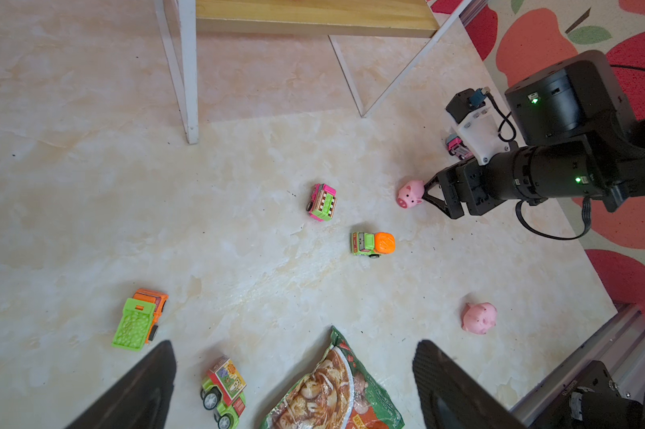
Suppose the photo fades out column by column, beginning on the left. Is the tipped box truck at (225, 392) gone before the middle of the picture?

yes

Moving the tipped box truck at (225, 392) away from the photo's centre by pushing: which side is the pusher on, right or left?

right

